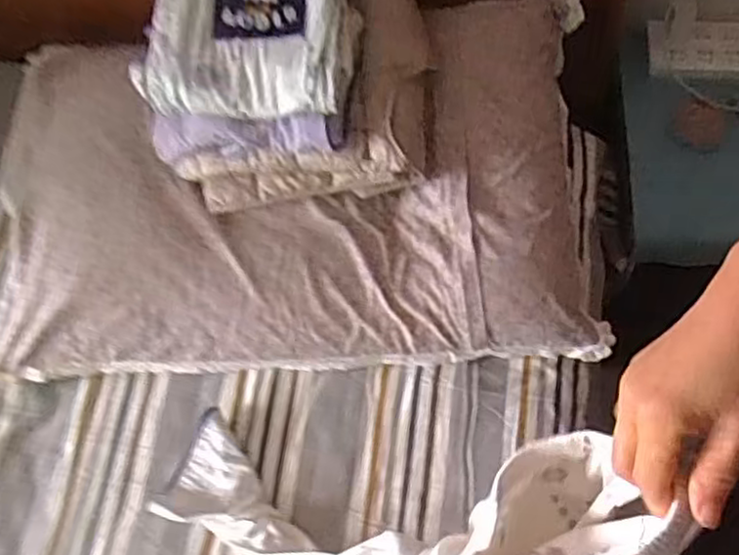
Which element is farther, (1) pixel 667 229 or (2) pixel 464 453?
(1) pixel 667 229

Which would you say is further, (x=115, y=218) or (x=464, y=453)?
(x=115, y=218)

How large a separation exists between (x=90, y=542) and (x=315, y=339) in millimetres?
327

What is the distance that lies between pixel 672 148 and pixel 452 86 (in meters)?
0.347

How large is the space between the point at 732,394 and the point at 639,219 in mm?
690

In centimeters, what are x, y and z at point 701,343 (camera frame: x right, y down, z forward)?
(15.6, 3.0, 30.6)

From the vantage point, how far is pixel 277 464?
0.797 m

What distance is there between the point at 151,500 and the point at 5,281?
33.2 cm

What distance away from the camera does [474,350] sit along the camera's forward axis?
810 millimetres

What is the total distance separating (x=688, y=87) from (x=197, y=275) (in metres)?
0.713

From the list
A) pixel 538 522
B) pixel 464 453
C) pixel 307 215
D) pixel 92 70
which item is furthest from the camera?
pixel 92 70

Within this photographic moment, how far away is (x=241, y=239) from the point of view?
863 millimetres

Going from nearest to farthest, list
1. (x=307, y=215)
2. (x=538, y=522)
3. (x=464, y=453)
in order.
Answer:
(x=538, y=522), (x=464, y=453), (x=307, y=215)

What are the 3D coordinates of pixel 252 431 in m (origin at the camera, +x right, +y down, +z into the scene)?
(-0.129, 0.179, 0.817)

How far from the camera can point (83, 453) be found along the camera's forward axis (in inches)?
33.26

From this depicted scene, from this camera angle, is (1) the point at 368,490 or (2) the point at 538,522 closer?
(2) the point at 538,522

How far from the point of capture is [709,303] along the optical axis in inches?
12.44

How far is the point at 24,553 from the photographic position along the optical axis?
793 millimetres

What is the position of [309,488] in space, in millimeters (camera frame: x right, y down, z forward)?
(-64, 238, 783)

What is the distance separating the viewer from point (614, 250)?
1016 mm

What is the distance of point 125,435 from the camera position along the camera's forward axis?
843 millimetres

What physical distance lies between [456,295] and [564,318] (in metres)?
0.128

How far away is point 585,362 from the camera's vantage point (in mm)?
806
